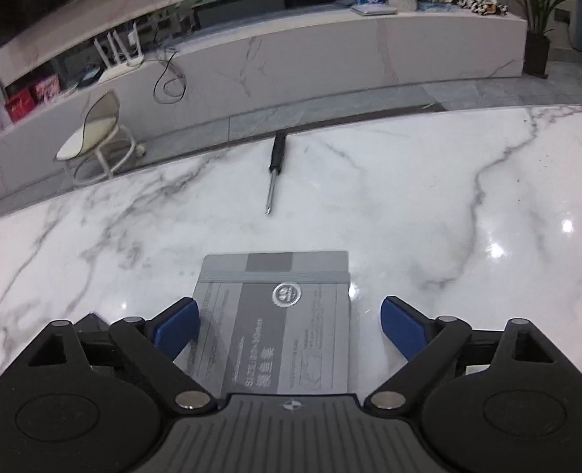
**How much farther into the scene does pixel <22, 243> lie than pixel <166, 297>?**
roughly 7.1 cm

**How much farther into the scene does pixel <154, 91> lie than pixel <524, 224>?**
roughly 94.4 cm

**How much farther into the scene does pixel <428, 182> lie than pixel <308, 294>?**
roughly 6.3 cm

